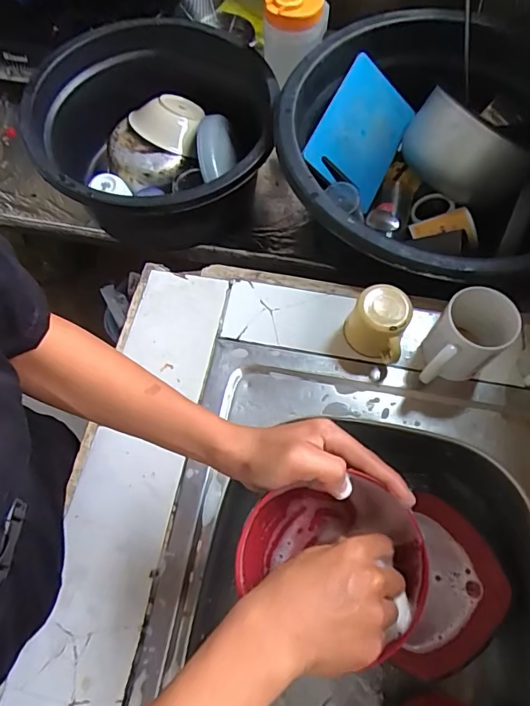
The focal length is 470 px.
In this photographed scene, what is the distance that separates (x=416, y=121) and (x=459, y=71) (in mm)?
132

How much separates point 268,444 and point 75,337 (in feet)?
0.62

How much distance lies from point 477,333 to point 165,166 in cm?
63.8

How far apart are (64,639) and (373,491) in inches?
13.91

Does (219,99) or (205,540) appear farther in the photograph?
(219,99)

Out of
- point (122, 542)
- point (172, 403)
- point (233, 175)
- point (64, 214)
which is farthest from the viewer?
point (64, 214)

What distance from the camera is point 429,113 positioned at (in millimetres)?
777

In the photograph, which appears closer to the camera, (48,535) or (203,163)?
(48,535)

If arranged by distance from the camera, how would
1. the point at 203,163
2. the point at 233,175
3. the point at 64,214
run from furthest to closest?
the point at 64,214 > the point at 203,163 > the point at 233,175

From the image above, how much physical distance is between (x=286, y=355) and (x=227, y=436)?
9.89 inches

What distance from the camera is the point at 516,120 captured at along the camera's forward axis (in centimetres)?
74.9

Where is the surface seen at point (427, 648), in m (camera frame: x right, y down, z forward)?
(0.191, 0.346, 0.552)

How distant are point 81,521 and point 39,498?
113mm

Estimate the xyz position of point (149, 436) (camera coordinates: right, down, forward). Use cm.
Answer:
(-9.7, 7.0, 39.5)

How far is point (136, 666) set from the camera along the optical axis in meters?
0.46

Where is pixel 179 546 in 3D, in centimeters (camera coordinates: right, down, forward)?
(-9.3, 21.0, 51.1)

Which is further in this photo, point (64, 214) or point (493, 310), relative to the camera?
point (64, 214)

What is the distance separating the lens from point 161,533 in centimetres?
51.9

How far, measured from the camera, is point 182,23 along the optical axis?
0.85 meters

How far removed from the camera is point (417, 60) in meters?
0.83

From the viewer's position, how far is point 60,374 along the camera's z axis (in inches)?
15.37

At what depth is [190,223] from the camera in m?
0.85

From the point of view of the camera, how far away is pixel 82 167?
0.96 meters
